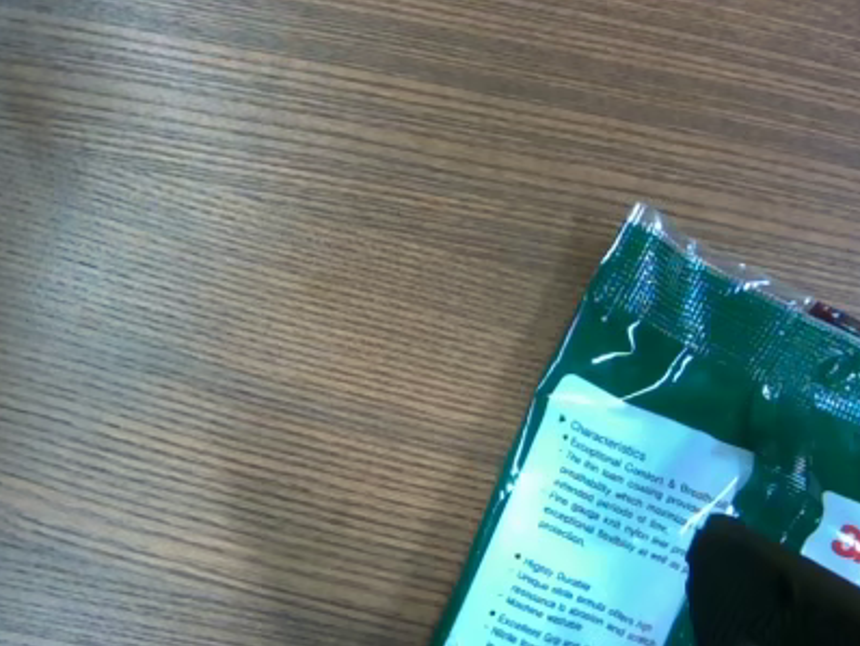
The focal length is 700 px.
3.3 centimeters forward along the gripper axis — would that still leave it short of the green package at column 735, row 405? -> yes
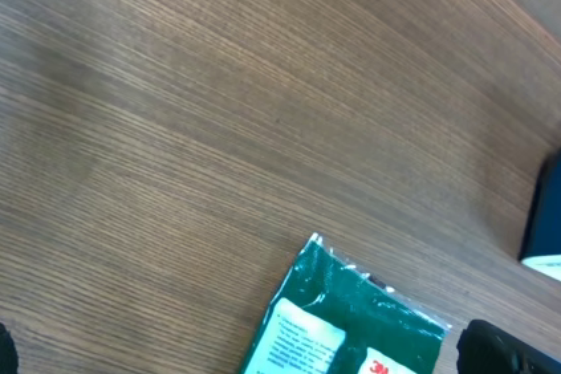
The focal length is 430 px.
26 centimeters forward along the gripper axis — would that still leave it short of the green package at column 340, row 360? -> no
